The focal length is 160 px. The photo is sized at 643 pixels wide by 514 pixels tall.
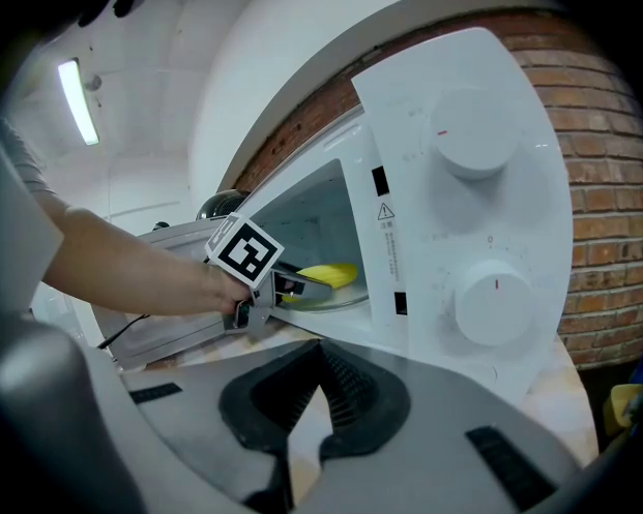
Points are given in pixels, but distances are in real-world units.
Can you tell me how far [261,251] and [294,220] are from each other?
0.912ft

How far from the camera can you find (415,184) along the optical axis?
0.069m

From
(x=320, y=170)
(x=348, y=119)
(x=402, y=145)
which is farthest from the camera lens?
(x=320, y=170)

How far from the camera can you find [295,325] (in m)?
0.263

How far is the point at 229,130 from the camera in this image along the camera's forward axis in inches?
25.40

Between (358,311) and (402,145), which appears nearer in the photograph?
(402,145)

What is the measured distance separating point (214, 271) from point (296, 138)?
2.001 ft

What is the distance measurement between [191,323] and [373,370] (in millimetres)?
360

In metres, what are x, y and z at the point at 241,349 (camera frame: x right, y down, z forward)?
(-0.142, 0.163, 0.236)

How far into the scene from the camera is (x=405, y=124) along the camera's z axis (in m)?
0.062

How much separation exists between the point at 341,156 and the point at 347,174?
0.057 feet

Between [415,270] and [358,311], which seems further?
[358,311]

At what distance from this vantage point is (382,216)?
0.115 m

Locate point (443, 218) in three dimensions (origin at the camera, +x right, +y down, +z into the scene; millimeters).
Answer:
(59, -19, 63)

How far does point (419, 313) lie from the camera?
3.42 inches

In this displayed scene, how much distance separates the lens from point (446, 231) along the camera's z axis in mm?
64

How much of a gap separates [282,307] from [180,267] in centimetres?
18.2

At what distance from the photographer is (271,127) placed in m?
0.538

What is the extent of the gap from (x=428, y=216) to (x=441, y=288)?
0.039 meters

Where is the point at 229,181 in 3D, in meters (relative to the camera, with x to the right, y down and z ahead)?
(-0.621, -0.511, 0.909)

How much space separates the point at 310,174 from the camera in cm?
15.1

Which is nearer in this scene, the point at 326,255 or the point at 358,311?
the point at 358,311

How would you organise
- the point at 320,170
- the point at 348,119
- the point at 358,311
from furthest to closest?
the point at 358,311 → the point at 320,170 → the point at 348,119
